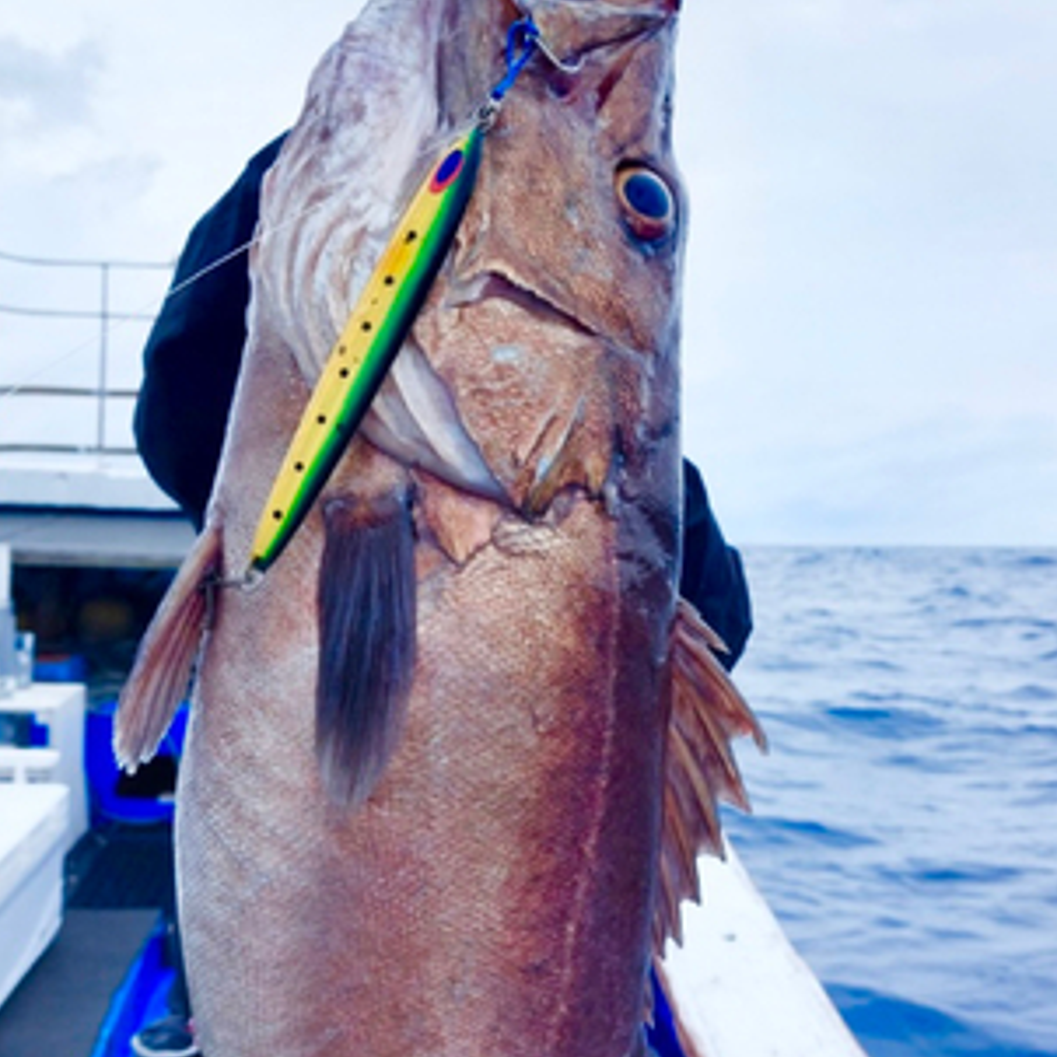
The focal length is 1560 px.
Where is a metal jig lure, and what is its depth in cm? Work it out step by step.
Pixel: (379, 320)
Opposite edges: (246, 579), (526, 19)
Size in pixels = sqrt((526 - 246)^2 + (579 - 19)^2) = 626 px
True size ≈ 24.0 cm
Depth = focal length * true size / size in pixels = 1560 * 24.0 / 626 = 59.8 cm
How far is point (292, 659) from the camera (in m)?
0.631
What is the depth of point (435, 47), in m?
0.673
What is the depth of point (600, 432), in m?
0.649
